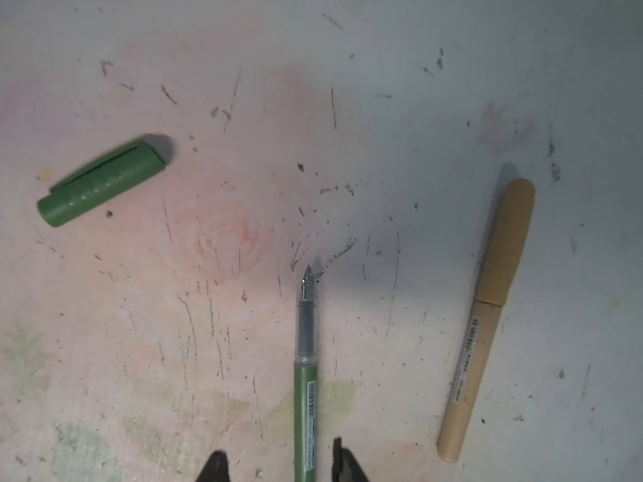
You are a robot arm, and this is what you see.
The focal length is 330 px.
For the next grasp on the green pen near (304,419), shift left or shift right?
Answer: right
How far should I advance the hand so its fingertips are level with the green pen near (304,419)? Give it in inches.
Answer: 2.1
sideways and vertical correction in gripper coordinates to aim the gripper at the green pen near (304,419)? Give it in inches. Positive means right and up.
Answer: [0.6, -1.7]
